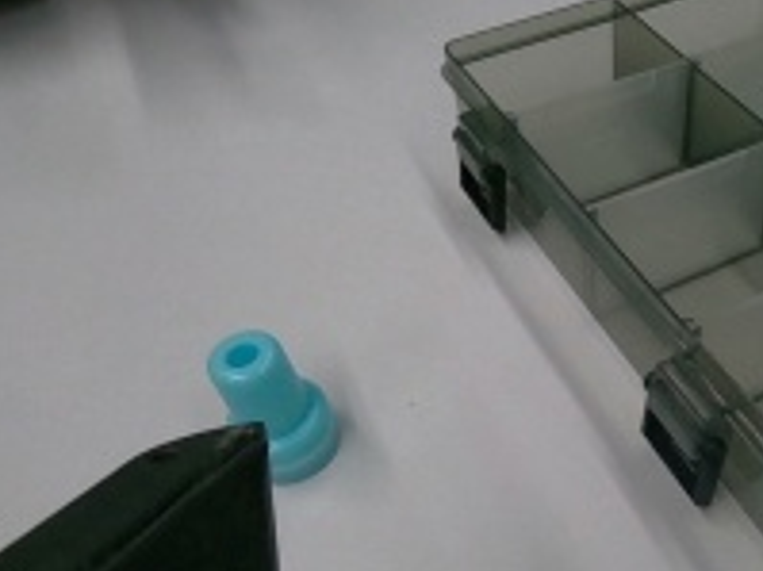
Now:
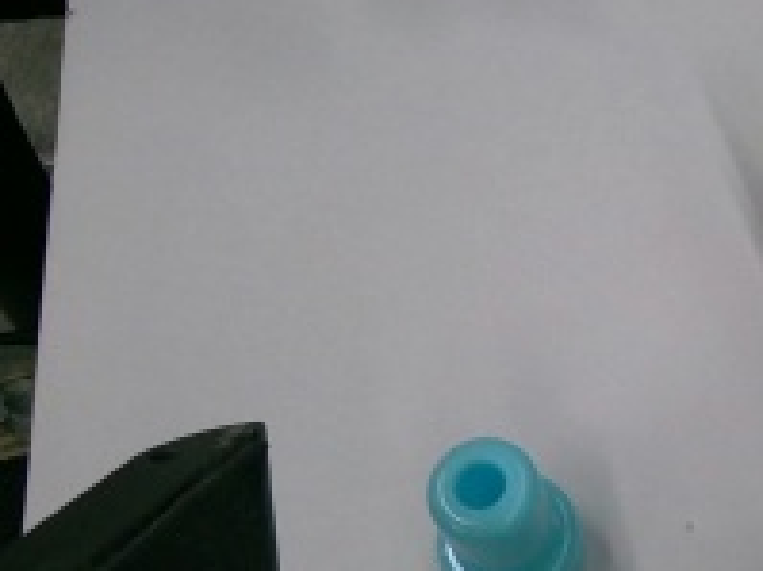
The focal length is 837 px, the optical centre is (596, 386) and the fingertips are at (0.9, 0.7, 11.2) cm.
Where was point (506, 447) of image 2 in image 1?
[261, 334]
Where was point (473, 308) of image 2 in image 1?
[248, 301]
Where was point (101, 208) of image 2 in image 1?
out of view
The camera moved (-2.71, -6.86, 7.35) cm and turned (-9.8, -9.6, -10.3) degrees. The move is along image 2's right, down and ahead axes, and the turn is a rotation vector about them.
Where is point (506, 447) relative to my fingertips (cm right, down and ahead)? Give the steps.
In image 1: (261, 334)
Lens distortion: small
With the camera's turn undone = (261, 334) rotated by (9.8, 9.6, 10.3) degrees = (434, 148)
Disparity in y = 148 - 447 = -299 px
Pixels from centre = 148 - 386 = -238 px
Depth = (focal length × move down - pixels from centre × move ahead) / disparity = (837 × (-6.86) - (-238) × 7.35) / (-299) = (-5741.82 - (-1749.3)) / (-299) = -3992.52 / (-299) = 13.4 cm
Right of the camera = (x - centre x) × depth / focal length = (506 - 596) × 13.4 / 837 = -1.4 cm
Down from the camera = (y - centre y) × depth / focal length = (447 - 386) × 13.4 / 837 = 1.0 cm
Offset = (right, down, depth) - fingertips = (-1.4, 1.0, 13.4) - (0.9, 0.7, 11.2) = (-2.3, 0.3, 2.2) cm
Between the fingers? no
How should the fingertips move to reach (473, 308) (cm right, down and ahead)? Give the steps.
In image 1: (248, 301)
Lens distortion: small
With the camera's turn undone = (248, 301) rotated by (9.8, 9.6, 10.3) degrees = (426, 113)
Disparity in y = 113 - 308 = -195 px
Pixels from centre = 113 - 386 = -273 px
Depth = (focal length × move down - pixels from centre × move ahead) / disparity = (837 × (-6.86) - (-273) × 7.35) / (-195) = (-5741.82 - (-2006.55)) / (-195) = -3735.27 / (-195) = 19.2 cm
Right of the camera = (x - centre x) × depth / focal length = (473 - 596) × 19.2 / 837 = -2.8 cm
Down from the camera = (y - centre y) × depth / focal length = (308 - 386) × 19.2 / 837 = -1.8 cm
Offset = (right, down, depth) - fingertips = (-2.8, -1.8, 19.2) - (0.9, 0.7, 11.2) = (-3.7, -2.5, 8.0) cm
Between the fingers? no
